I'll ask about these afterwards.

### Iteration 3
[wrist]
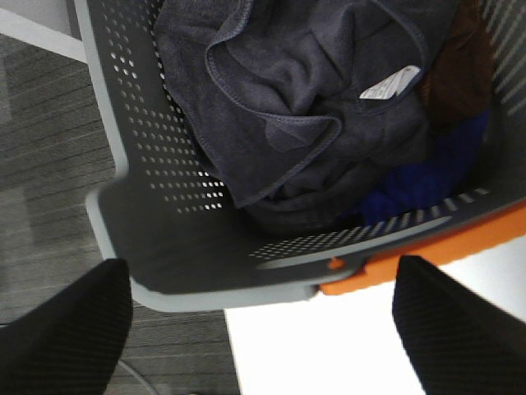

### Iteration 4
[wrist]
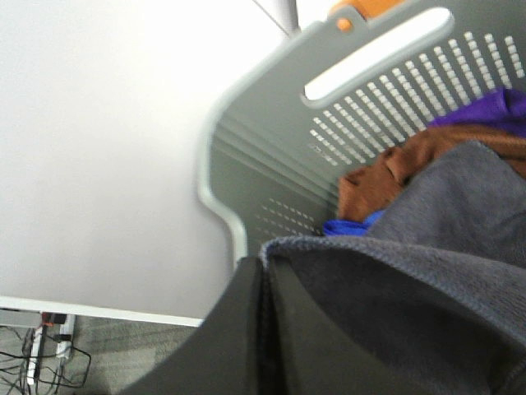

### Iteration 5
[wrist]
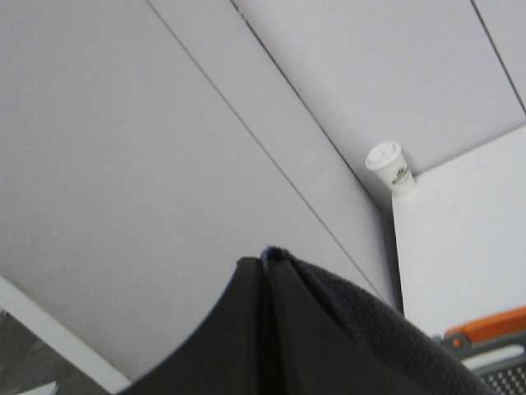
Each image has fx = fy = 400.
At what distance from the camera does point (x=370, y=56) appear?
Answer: 0.903 meters
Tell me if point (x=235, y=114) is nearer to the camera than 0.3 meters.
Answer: no
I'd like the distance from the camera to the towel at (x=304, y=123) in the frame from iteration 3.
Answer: 0.286 meters
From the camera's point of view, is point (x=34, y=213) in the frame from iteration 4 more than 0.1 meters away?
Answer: yes
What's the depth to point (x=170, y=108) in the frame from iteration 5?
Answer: 0.532 meters
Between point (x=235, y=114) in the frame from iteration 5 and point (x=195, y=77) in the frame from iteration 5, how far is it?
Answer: 0.088 meters
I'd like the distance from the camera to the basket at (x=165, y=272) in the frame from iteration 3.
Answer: 0.252 meters
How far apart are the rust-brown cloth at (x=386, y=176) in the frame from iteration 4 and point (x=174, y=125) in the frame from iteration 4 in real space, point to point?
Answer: 0.177 meters
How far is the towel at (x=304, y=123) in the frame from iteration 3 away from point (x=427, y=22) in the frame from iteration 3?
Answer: 0.100 meters
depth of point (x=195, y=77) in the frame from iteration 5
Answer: 0.624 meters
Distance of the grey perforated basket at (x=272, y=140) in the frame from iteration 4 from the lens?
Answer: 0.346 meters
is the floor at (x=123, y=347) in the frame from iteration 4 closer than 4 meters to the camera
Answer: yes
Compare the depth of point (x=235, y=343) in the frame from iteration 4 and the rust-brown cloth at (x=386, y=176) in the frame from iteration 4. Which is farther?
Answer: the rust-brown cloth at (x=386, y=176) in the frame from iteration 4
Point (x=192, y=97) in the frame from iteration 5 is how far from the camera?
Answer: 0.589 meters
